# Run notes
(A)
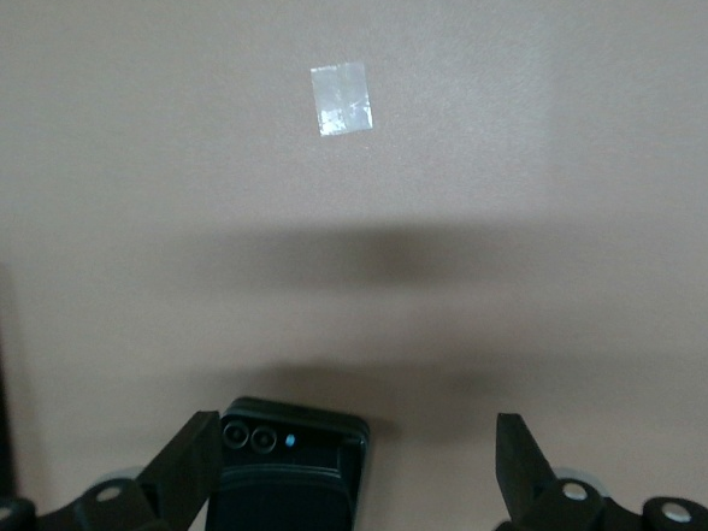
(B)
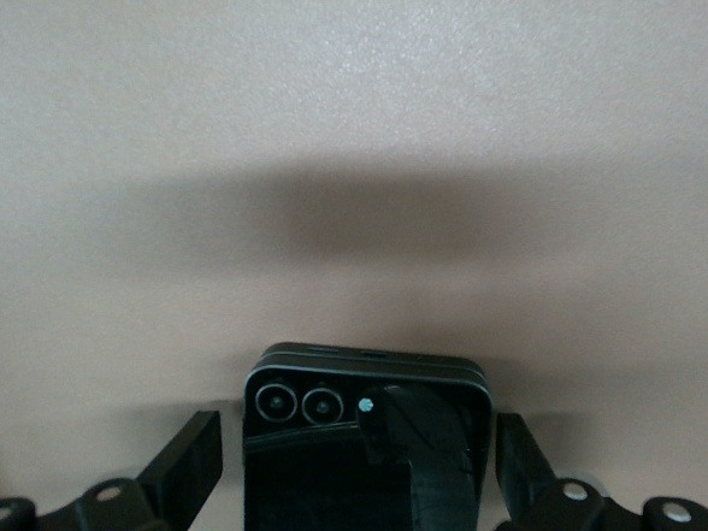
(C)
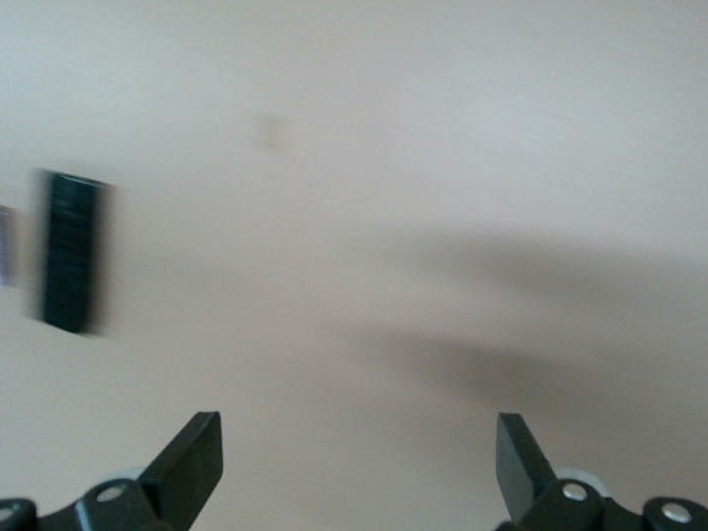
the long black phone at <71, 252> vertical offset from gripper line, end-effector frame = Up by 3.1 cm.
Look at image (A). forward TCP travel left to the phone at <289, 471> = 4.7 cm.
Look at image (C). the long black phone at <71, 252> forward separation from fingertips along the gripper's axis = 30.5 cm.
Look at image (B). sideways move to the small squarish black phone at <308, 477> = Left by 1.3 cm.
